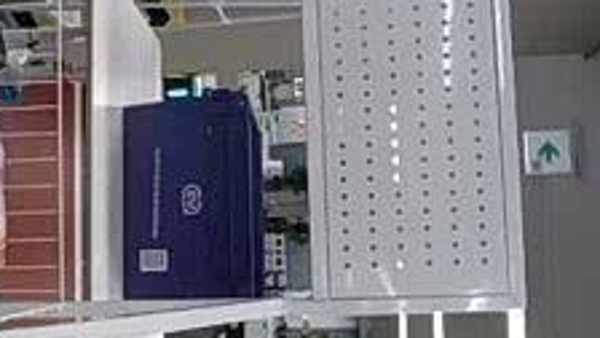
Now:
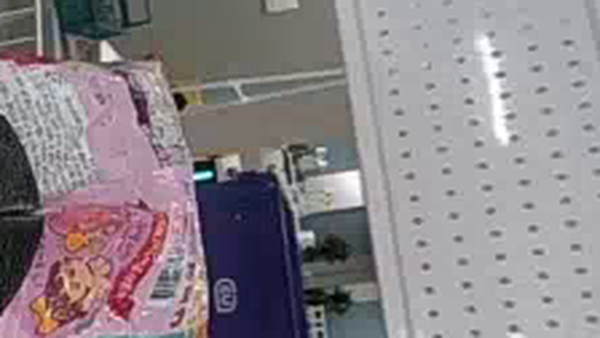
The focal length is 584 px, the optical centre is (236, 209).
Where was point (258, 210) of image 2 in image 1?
[228, 125]
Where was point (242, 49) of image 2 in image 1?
out of view
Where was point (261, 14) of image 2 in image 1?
out of view
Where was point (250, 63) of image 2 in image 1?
out of view
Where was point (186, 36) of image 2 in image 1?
out of view
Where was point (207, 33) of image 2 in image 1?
out of view
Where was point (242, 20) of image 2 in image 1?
out of view
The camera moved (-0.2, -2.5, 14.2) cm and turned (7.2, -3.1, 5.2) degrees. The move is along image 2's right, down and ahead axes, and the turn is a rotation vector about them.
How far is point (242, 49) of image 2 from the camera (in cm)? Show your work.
In image 1: out of view, so can't triangulate
Estimated depth ≈ 229.1 cm
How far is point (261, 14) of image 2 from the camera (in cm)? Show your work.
In image 1: out of view, so can't triangulate
Estimated depth ≈ 229.4 cm
